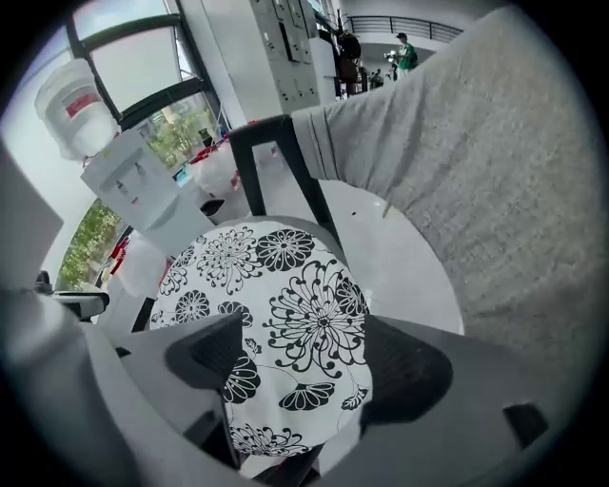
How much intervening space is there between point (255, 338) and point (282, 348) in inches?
1.54

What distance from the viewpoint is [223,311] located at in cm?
19.8

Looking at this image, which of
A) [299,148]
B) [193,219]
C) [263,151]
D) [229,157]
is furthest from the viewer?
[263,151]

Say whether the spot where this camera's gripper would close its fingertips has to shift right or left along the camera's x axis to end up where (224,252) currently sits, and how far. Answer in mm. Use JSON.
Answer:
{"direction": "left", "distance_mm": 130}

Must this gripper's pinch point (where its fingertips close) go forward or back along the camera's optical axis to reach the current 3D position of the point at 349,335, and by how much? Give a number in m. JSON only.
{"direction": "forward", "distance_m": 0.048}

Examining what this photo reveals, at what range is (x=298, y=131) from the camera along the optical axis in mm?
168

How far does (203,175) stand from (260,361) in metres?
1.077

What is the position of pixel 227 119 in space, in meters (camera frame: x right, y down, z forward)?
(-0.733, -1.263, 1.075)

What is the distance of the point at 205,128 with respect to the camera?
2.786ft

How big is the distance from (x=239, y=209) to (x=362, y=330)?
44.30 inches

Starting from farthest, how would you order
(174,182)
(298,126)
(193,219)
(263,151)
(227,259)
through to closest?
(263,151)
(193,219)
(174,182)
(227,259)
(298,126)

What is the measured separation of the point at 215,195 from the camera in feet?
3.000

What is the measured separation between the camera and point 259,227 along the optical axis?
0.792 feet

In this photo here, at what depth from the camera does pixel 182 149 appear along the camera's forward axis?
1.046 m

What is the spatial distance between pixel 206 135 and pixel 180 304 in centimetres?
134.8

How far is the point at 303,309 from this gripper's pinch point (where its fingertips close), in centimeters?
8.2

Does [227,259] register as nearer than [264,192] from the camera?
Yes

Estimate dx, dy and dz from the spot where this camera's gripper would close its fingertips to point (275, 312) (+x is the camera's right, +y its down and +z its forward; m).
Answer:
(-0.028, 0.039, 0.077)

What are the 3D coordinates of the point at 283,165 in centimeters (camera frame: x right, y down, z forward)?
(-17.4, -78.0, 128.8)

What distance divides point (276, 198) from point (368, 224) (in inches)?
27.19

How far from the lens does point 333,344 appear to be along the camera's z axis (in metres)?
0.153

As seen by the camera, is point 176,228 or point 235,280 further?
point 176,228

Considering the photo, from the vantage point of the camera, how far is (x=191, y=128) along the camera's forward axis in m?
0.973

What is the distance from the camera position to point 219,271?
0.227 m

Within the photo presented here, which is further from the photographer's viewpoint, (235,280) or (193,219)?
(193,219)

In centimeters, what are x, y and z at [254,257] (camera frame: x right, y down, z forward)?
(-7.5, 2.0, 22.5)
